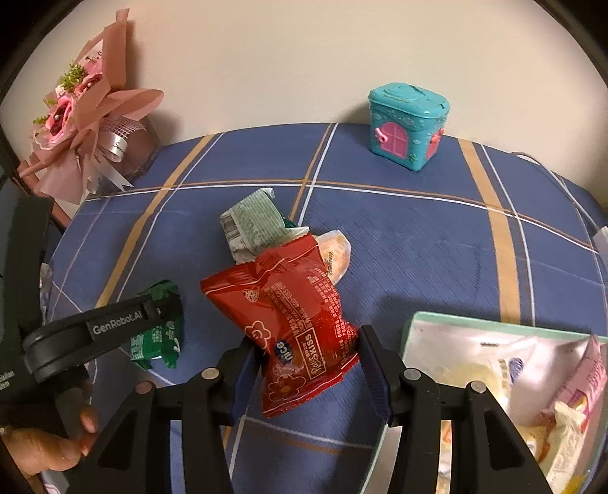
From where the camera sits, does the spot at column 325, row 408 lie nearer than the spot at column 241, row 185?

yes

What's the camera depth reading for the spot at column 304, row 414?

approximately 139 mm

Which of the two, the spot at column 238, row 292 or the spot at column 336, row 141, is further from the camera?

the spot at column 336, row 141

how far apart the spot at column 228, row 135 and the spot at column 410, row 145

approximately 297 mm

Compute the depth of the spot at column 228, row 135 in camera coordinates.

approximately 342 mm

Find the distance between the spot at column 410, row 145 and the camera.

approximately 209 mm

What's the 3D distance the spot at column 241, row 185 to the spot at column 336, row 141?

approximately 137 mm

